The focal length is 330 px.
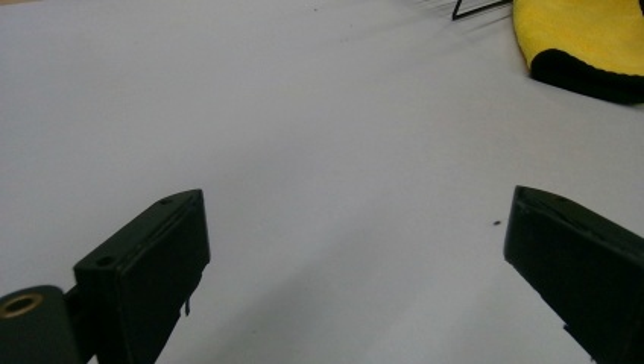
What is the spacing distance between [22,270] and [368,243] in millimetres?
155

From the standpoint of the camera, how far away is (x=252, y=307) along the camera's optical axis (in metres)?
0.142

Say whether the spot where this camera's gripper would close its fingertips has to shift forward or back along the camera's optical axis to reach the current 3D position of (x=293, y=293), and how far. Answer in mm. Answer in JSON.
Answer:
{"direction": "forward", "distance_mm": 34}

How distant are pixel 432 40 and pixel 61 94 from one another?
31.4 cm

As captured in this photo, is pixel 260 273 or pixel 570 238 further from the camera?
pixel 260 273

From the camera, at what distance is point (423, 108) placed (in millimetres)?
251

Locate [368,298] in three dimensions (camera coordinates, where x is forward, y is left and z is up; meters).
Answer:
(0.150, -0.021, -0.053)

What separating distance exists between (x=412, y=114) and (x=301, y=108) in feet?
0.269

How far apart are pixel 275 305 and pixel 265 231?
0.125 ft

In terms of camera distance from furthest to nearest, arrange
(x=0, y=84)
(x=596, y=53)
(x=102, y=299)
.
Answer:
(x=596, y=53) → (x=0, y=84) → (x=102, y=299)

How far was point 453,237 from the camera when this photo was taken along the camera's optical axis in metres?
0.178

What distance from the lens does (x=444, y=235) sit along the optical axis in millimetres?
178

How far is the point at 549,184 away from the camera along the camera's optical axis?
0.214 meters

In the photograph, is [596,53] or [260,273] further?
[596,53]

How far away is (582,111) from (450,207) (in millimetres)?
184

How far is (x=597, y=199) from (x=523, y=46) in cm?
19.0

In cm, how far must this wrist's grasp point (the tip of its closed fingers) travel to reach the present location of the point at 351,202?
7.2

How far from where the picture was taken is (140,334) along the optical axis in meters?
0.064

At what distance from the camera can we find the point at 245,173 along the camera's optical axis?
7.46 inches

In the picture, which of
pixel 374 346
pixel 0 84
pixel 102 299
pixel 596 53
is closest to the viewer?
pixel 102 299

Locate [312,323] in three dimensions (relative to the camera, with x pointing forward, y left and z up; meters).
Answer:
(0.140, 0.004, -0.060)

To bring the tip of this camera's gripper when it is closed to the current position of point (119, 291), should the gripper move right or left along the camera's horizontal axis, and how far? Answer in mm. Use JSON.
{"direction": "left", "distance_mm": 46}

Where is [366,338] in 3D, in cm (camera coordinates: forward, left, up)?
(13.9, -1.9, -6.6)

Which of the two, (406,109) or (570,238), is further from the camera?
(406,109)

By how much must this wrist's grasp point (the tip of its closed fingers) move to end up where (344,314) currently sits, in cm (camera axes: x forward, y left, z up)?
(3.1, 0.0, -5.1)

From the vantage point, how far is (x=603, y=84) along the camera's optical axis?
288 millimetres

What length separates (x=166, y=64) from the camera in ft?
0.816
